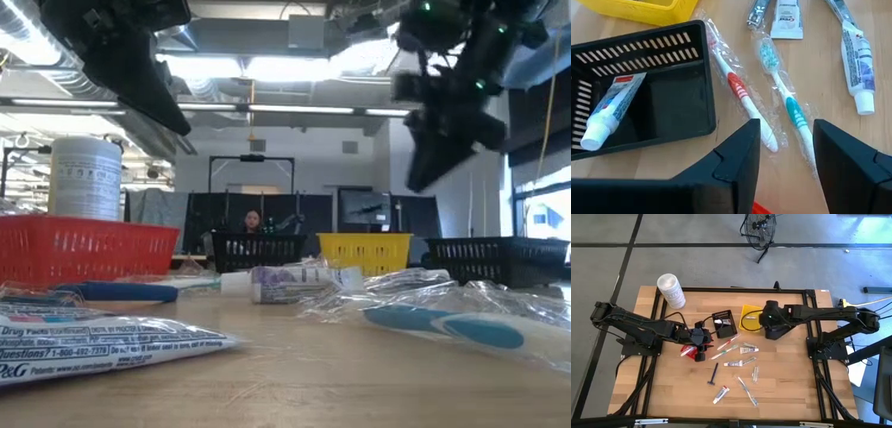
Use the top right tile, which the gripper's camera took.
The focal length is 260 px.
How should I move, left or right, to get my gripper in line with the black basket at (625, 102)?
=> left
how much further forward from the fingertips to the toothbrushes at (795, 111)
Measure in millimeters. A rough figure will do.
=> 129
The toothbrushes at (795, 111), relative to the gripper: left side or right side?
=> right
